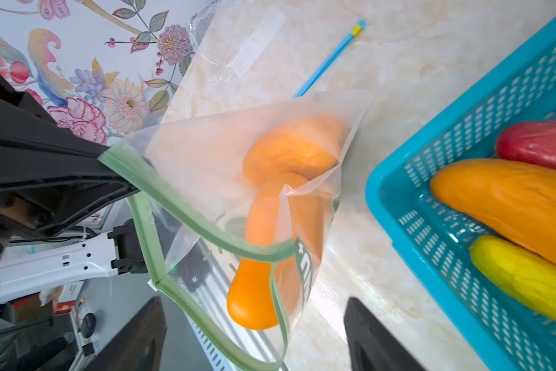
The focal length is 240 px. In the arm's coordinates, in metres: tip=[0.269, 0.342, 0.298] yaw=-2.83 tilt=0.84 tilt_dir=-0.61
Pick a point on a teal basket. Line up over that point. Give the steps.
Teal basket: pixel (510, 101)
Going straight down, the gripper lands at: (374, 251)
Offset right in the image ~ 0.136 m
Offset up in the image ~ 0.143 m
Image right, in the arm's axes = (cos(yaw), sin(yaw)) = (cos(-2.83), sin(-2.83)) = (-0.952, -0.307)
Image up, in the arm's axes = (-sin(yaw), cos(yaw)) = (0.307, -0.952)
Move = offset right * image right + offset up * image up = 0.136 * (-0.952, -0.307) + 0.143 * (0.307, -0.952) = (-0.086, -0.178) m
Target = tip + move = (0.269, 0.342) + (-0.086, -0.178) = (0.183, 0.164) m
Length of the move = sqrt((-0.086)**2 + (-0.178)**2) = 0.198 m
Already lined up (within 0.02 m)? 0.198 >= 0.02, so no
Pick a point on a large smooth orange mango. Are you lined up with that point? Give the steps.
Large smooth orange mango: pixel (536, 204)
Going straight down, the gripper lands at: (374, 251)
Offset right in the image ~ 0.138 m
Offset up in the image ~ 0.050 m
Image right, in the arm's axes = (cos(yaw), sin(yaw)) = (cos(-2.83), sin(-2.83)) = (-0.952, -0.307)
Image up, in the arm's axes = (-sin(yaw), cos(yaw)) = (0.307, -0.952)
Move = offset right * image right + offset up * image up = 0.138 * (-0.952, -0.307) + 0.050 * (0.307, -0.952) = (-0.116, -0.090) m
Target = tip + move = (0.269, 0.342) + (-0.116, -0.090) = (0.153, 0.252) m
Length of the move = sqrt((-0.116)**2 + (-0.090)**2) = 0.147 m
Lined up (within 0.02 m)? 0.147 >= 0.02, so no
